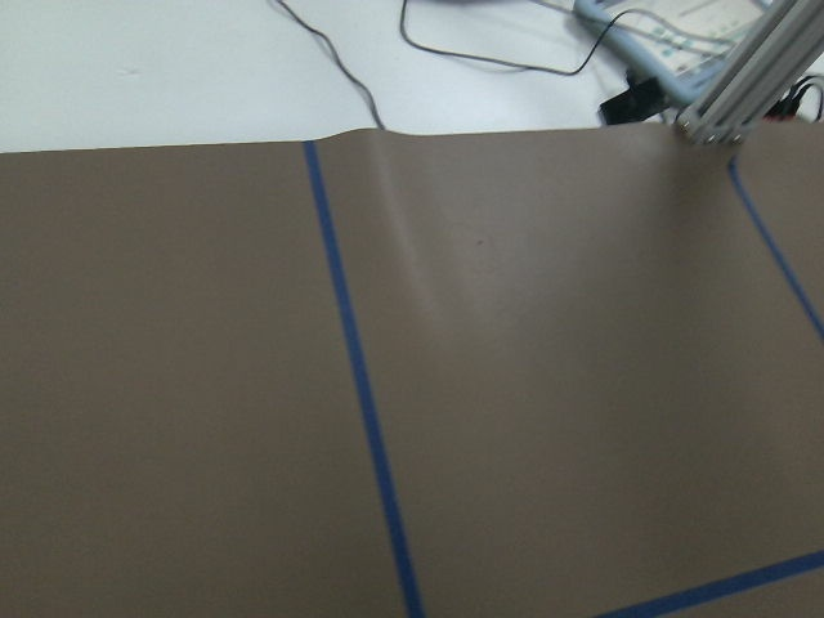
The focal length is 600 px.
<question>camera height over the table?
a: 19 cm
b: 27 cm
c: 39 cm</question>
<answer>c: 39 cm</answer>
